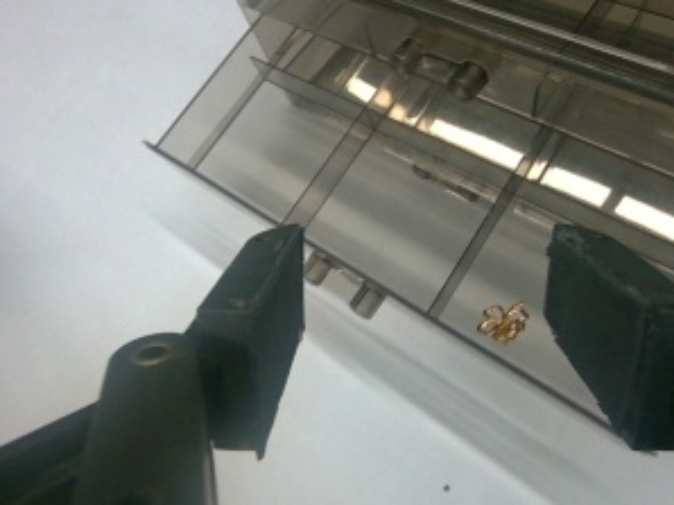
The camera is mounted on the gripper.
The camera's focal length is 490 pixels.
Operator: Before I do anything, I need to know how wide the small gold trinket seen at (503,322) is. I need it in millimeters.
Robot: roughly 17 mm
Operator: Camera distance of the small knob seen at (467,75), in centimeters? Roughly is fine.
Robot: roughly 17 cm
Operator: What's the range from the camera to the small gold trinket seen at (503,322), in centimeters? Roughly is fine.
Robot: roughly 18 cm
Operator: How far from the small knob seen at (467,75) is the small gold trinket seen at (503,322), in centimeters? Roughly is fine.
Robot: roughly 9 cm
